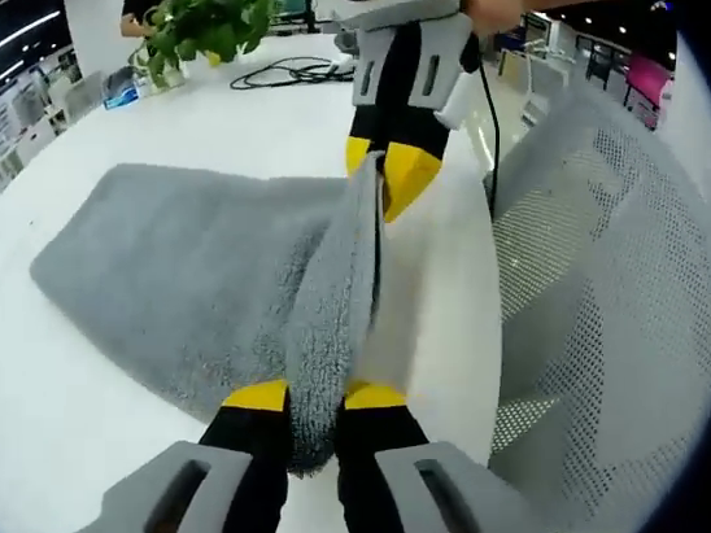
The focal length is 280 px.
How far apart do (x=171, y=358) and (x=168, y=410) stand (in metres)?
0.033

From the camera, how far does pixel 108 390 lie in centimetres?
11.2

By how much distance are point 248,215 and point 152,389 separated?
141 mm

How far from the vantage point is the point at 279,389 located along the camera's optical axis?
0.306 feet

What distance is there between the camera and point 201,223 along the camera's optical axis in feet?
0.618

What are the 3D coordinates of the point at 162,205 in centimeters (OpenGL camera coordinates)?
(-17.1, 5.4, -19.9)

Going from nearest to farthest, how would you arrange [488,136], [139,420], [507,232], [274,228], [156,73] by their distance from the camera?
[139,420] → [274,228] → [507,232] → [156,73] → [488,136]

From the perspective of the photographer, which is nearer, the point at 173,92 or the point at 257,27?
the point at 257,27

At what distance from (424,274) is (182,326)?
163 millimetres

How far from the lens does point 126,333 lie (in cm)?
13.0

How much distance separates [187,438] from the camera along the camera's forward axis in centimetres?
10.9

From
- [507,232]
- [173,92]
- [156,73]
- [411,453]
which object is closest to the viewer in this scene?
[411,453]

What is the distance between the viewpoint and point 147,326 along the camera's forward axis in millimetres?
135

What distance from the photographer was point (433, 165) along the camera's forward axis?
0.137 m

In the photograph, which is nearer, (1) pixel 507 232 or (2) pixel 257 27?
(1) pixel 507 232

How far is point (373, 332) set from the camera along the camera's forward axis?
0.162 m

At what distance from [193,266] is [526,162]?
31.0 cm

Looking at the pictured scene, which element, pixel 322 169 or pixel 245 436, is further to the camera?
pixel 322 169

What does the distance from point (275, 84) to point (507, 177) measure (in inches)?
17.63

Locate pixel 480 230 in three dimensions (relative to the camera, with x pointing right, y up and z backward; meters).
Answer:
(0.111, 0.031, -0.225)

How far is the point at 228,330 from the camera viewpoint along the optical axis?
0.139 meters

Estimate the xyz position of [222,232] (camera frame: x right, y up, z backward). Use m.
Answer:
(-0.096, 0.024, -0.183)

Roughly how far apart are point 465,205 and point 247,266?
198 mm
